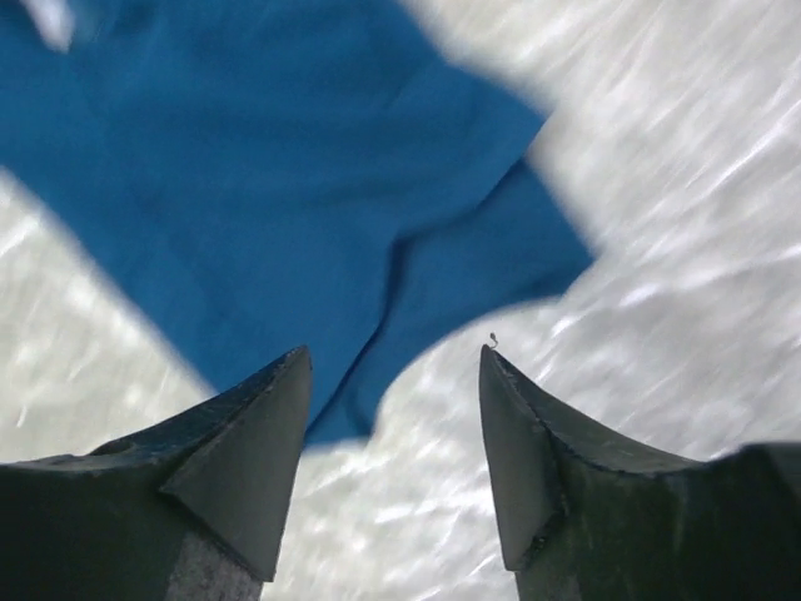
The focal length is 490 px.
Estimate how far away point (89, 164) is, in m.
0.24
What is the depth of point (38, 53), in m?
0.23
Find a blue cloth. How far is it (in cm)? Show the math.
Position in the image: (279, 172)
Edges: (125, 293), (413, 24)
Apparent size = √((413 − 125)² + (293 − 24)²) = 394 px
Actual size ≈ 21.1 cm
Distance = focal length × actual size / apparent size = 490 × 21.1 / 394 = 26.2 cm
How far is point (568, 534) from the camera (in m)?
0.07
